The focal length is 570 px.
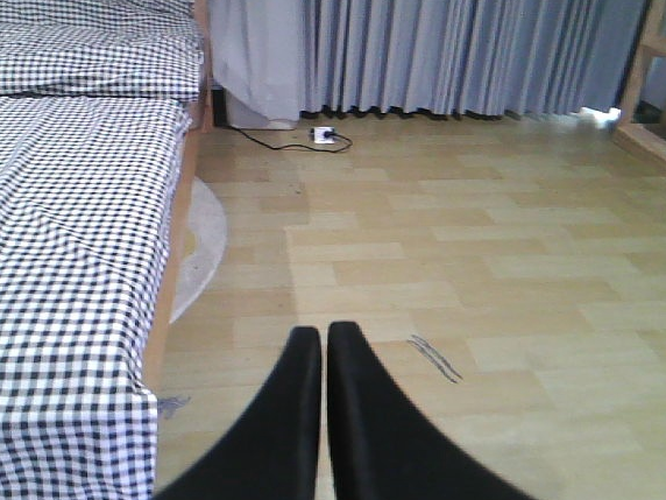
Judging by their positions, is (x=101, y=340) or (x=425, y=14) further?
(x=425, y=14)

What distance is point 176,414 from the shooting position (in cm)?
118.3

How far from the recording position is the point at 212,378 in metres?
1.26

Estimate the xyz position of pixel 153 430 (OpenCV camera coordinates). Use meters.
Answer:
(-0.240, 0.240, 0.783)

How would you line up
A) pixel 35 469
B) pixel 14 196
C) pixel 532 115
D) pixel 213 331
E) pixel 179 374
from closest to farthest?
pixel 35 469
pixel 14 196
pixel 179 374
pixel 213 331
pixel 532 115

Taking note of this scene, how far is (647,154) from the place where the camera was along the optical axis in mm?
2639

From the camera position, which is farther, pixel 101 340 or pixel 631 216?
pixel 631 216

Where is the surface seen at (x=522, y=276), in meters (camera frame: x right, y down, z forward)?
(0.591, 0.083, 1.829)

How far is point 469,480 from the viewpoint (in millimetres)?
69

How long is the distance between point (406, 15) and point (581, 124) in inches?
44.15

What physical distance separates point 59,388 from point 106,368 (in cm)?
5.9

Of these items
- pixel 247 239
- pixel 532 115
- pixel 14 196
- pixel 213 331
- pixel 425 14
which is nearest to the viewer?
pixel 14 196

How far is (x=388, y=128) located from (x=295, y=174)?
72.7cm

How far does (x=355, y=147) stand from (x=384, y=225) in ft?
2.31

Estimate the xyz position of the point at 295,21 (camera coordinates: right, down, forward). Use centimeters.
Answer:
(-16.7, -101.3, 252.0)

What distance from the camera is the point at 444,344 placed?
154.0 cm

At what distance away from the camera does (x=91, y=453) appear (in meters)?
0.76

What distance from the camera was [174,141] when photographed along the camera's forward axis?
1.28 m

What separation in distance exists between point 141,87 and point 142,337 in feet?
2.79

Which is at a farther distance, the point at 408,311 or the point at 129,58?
the point at 408,311

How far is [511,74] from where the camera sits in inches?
116.30

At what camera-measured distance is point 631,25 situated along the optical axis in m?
2.88

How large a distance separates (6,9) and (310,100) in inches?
53.86
